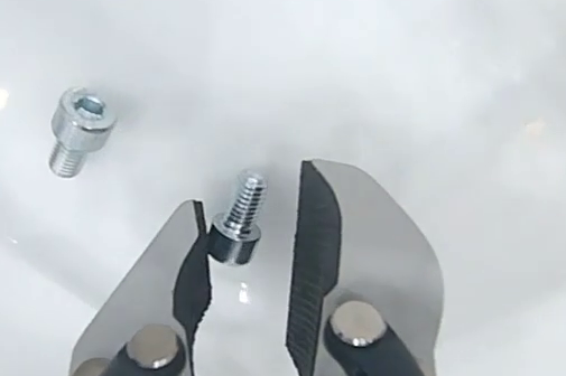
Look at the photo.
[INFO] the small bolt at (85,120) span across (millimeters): 13
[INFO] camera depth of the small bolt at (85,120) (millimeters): 131
